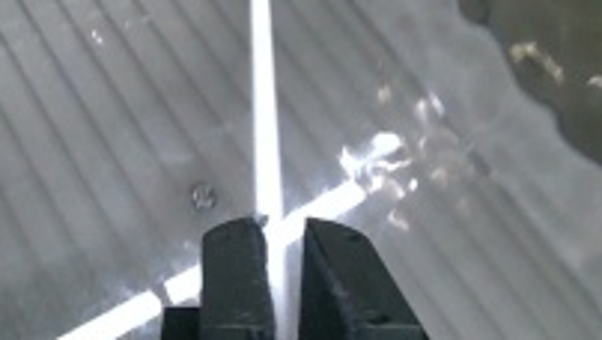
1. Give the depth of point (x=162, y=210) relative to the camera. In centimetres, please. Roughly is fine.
Point (x=162, y=210) sits about 17 centimetres away.
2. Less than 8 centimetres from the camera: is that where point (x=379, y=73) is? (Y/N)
N.
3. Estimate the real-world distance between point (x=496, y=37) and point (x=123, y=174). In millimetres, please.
107 millimetres or so.
